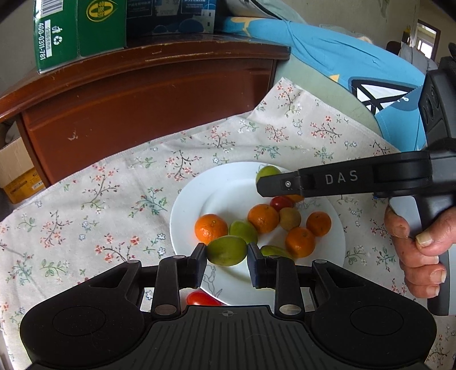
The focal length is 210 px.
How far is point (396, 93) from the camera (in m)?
0.219
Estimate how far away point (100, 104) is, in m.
0.218
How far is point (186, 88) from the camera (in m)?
0.288
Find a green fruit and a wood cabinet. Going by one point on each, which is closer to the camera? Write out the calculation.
Green fruit: pixel (226, 250), depth ≈ 14.4 cm
Wood cabinet: pixel (142, 113), depth ≈ 27.1 cm
Compare the depths: 14.4 < 27.1
Closer: green fruit
